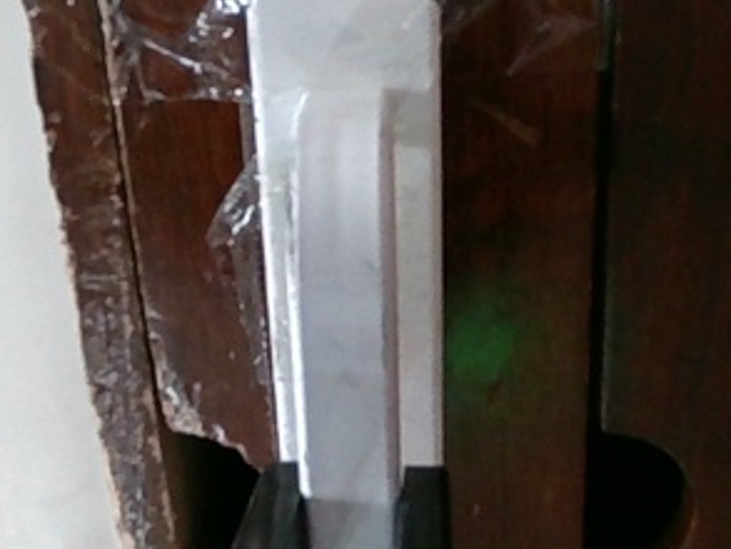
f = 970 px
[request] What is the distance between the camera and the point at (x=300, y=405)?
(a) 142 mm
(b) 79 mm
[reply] a
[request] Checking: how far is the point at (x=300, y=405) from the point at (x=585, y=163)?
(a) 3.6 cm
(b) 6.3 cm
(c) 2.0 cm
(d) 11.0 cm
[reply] b
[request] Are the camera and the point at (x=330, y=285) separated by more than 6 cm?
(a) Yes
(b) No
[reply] a
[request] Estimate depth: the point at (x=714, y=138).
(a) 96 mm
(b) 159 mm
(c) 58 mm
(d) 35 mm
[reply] b
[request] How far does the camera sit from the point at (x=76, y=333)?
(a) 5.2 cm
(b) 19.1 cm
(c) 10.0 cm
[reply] b
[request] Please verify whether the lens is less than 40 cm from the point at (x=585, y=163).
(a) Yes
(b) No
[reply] a
